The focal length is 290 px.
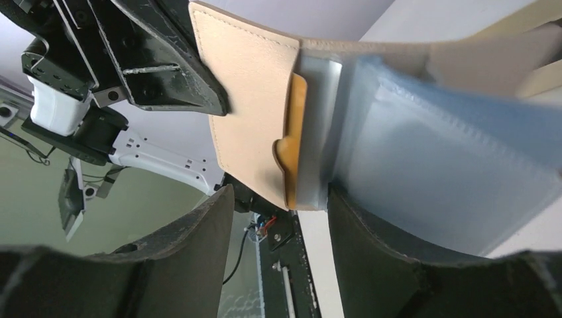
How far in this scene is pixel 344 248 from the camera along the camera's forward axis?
0.110m

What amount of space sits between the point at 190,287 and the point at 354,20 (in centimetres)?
76.0

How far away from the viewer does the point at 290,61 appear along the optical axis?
0.098 m

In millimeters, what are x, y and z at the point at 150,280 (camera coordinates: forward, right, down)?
(55, -26, 24)

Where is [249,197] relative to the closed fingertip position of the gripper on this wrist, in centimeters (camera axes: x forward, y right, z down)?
(40.1, -6.4, 5.7)

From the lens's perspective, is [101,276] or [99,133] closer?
[101,276]

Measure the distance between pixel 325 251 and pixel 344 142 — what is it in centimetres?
38.8

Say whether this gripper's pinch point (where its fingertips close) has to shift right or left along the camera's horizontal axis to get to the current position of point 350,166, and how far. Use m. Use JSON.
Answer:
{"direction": "right", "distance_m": 0.029}

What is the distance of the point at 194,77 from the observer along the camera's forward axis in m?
0.140

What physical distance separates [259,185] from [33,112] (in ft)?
1.384

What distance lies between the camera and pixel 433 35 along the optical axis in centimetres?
48.9

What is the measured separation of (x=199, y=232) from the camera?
8.8cm

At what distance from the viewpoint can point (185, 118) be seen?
816 mm

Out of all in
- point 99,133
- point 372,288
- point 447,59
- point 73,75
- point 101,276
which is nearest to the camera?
point 101,276

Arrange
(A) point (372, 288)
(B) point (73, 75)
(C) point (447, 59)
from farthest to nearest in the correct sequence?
(B) point (73, 75) > (C) point (447, 59) > (A) point (372, 288)

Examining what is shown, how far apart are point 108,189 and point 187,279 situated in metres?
0.921

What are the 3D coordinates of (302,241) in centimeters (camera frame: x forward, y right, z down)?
(51.9, 3.5, 14.9)

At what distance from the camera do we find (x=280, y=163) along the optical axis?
0.130 meters

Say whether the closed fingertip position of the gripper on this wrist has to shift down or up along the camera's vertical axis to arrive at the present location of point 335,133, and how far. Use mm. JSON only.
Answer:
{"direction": "up", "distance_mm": 27}

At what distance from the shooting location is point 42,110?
383 mm

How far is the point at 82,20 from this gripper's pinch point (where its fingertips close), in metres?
0.145

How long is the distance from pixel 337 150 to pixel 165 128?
2.647 feet

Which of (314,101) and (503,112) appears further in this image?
(314,101)

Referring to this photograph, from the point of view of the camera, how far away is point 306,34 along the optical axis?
0.712 meters

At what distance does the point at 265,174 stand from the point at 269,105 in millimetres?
40

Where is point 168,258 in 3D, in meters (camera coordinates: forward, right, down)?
(0.064, -0.026, 0.022)

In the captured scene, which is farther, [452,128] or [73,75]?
[73,75]
